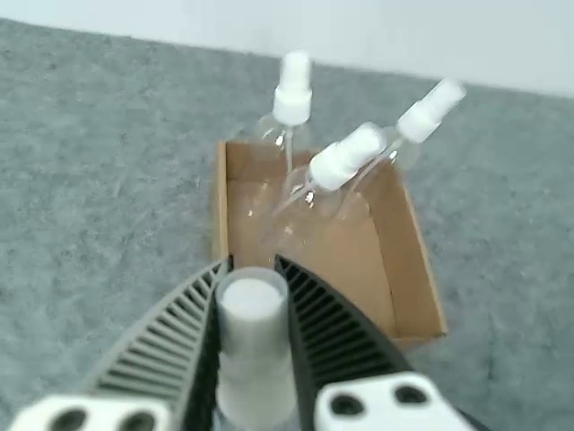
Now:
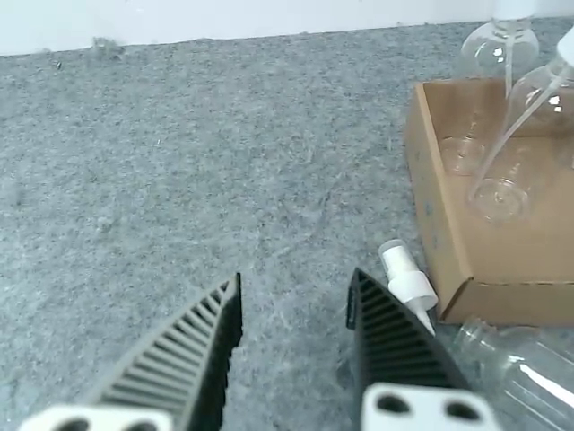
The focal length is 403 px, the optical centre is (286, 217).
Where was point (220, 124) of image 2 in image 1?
[17, 138]
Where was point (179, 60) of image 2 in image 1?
out of view
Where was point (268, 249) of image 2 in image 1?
[62, 291]
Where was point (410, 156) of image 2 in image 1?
[212, 201]
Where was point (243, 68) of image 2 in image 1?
[52, 69]
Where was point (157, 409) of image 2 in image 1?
on the gripper
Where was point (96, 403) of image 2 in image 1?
on the gripper
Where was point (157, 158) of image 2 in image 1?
out of view
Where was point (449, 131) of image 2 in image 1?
[249, 178]
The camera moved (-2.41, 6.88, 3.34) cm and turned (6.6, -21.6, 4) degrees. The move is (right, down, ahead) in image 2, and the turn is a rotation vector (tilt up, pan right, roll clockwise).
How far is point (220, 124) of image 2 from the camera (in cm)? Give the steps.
In image 1: (17, 138)
Lens distortion: small
Without the rotation = (17, 138) rotated by (-6.6, 21.6, -4) degrees = (199, 205)
Shift in y = 205 − 124 = 81 px
Pixels from centre = 205 − 217 = -12 px
Depth = (focal length × move down − pixels from centre × move ahead) ÷ shift = (403 × 6.88 − (-12) × 3.34) ÷ 81 = (2772.64 − (-40.08)) ÷ 81 = 2812.72 ÷ 81 = 34.7 cm
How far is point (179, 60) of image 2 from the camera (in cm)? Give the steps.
In image 1: out of view, so can't triangulate
Depth by eye ≈ 41.2 cm
